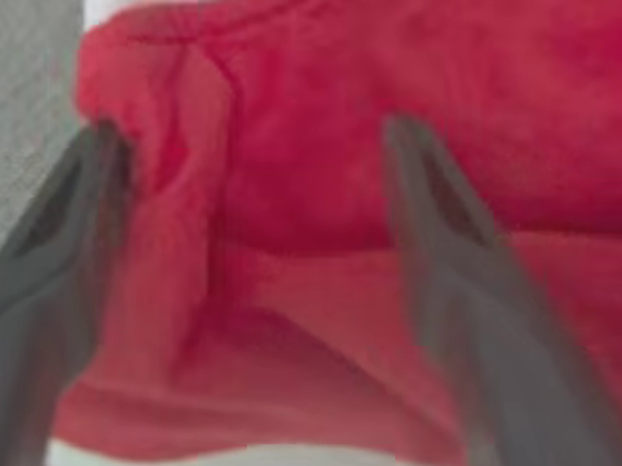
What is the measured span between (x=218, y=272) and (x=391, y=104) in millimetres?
40

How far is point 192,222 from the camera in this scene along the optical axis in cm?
12.1

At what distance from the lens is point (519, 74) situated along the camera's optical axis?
0.374 ft

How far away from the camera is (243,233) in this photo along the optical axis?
0.421ft

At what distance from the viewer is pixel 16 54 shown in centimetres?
14.4

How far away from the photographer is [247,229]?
0.420 feet

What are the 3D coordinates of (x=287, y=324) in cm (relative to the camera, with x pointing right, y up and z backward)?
(-0.4, -1.4, -12.4)

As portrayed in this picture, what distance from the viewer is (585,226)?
11.6 centimetres

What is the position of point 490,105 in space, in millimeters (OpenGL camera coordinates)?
(27, 19, -115)

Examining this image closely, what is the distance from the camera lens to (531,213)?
117mm

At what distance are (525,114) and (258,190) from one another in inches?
1.75

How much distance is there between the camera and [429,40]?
11.7 cm

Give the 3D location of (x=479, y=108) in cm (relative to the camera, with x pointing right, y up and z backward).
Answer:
(2.6, 1.9, -11.6)

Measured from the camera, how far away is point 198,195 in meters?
0.121

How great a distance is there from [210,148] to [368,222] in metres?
0.028
